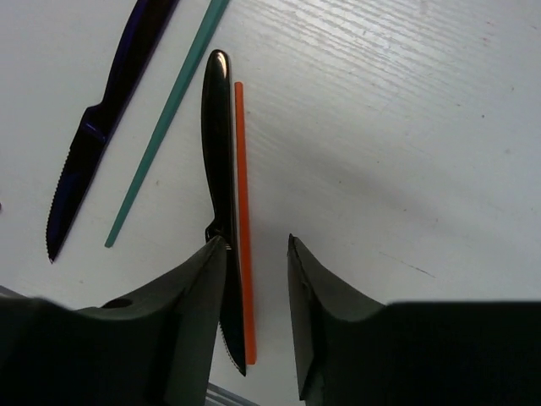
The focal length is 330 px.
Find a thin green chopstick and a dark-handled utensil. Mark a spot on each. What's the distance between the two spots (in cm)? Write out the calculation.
Thin green chopstick: pixel (188, 67), depth ~ 17.9 cm
Dark-handled utensil: pixel (150, 14), depth ~ 17.3 cm
Gap across the image ~ 3.2 cm
Depth gap = 17.9 - 17.3 = 0.6 cm
Distance = sqrt(gap across the image**2 + depth gap**2) = sqrt(3.2**2 + 0.6**2) = 3.3 cm
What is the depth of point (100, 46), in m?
0.18
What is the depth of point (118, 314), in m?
0.06
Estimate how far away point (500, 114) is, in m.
0.17
